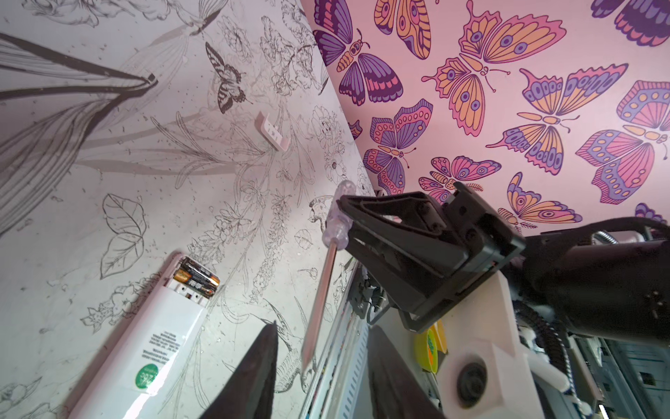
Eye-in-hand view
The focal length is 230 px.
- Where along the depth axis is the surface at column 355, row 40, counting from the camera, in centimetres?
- 61.2 cm
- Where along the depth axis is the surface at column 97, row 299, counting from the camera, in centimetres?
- 18.7 cm
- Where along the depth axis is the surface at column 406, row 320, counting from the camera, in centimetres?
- 18.8 cm
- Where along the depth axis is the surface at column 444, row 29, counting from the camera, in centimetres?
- 53.2 cm
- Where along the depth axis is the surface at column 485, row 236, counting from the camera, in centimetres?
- 14.3 cm
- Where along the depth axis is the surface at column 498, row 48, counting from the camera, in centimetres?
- 51.3 cm
